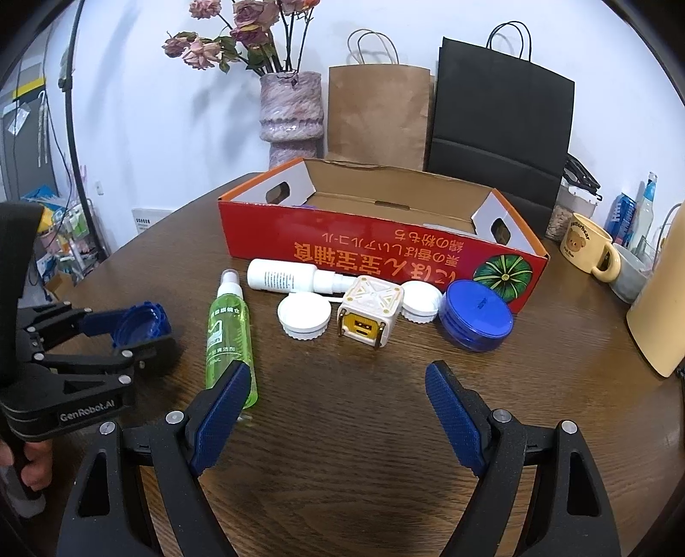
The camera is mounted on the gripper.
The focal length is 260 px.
0.6 meters — is the surface at 147,272 closer than that to the camera? True or false?
true
Please tell me the depth of the surface at 309,384 as seen from the camera. (in m) Reply in plain English.
Somewhere near 0.167 meters.
Figure out the depth difference between the surface at 530,225 and the closer surface at 274,384
(in m) Reply in plain English.
Just about 0.215 meters.
Estimate how far from the lens the surface at 316,458 is. (in m) Reply in plain English.
0.127 meters, roughly.
Depth to the surface at 245,388, please. (in m) Reply in plain English.
Close to 0.103 meters.
please estimate depth for the surface at 403,336
(in m) Reply in plain English.
0.203 meters from the camera.
In the actual world, the surface at 147,272 is how far from the surface at 274,384? (in m) Reply in plain English.
approx 0.228 meters
